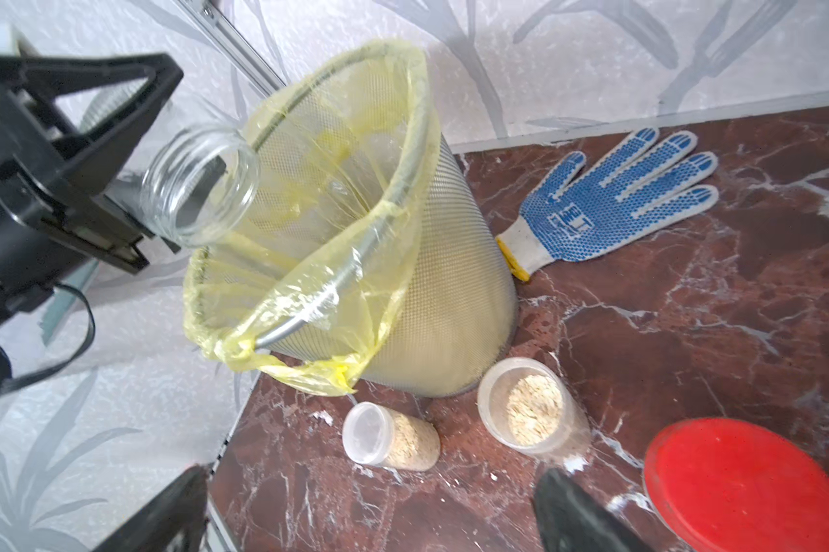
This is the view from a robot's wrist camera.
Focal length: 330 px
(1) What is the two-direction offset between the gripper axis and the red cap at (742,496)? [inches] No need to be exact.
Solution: right by 7 / down by 3
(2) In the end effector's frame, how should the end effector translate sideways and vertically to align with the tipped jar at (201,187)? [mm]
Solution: left by 103 / up by 53
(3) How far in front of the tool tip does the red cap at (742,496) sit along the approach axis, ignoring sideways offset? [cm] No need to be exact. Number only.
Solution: 4
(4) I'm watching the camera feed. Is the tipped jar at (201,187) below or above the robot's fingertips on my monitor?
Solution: above
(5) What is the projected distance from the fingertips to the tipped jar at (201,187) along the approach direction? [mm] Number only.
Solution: 142
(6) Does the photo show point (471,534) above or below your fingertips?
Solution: below
